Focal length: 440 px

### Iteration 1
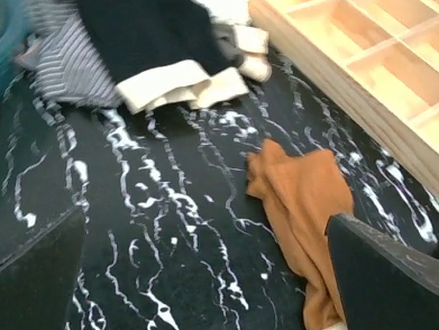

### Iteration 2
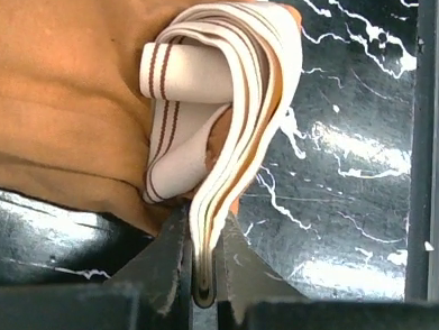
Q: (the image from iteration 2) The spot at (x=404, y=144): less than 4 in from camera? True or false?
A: False
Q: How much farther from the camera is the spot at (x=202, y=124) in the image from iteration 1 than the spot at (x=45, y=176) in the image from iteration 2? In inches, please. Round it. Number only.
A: 15
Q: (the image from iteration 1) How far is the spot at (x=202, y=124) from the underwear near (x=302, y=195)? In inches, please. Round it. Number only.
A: 6
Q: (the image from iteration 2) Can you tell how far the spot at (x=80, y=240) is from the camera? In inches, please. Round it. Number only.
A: 5
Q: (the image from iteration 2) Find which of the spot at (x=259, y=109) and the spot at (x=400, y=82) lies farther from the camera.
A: spot at (x=400, y=82)
